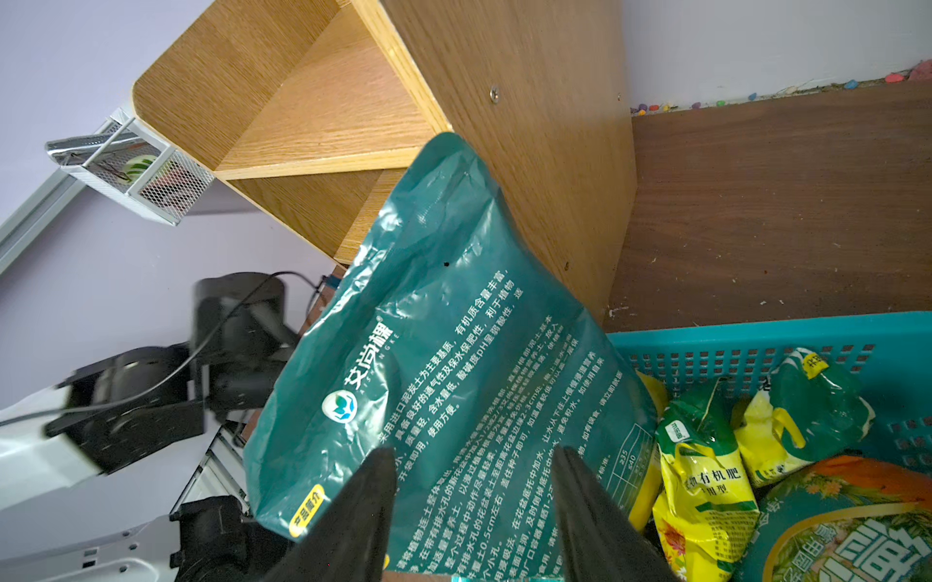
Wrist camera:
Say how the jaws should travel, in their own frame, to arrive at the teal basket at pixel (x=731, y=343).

20.3 cm to the right, then 6.3 cm down, then 14.7 cm forward

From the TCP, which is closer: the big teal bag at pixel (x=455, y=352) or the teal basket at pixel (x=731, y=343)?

big teal bag

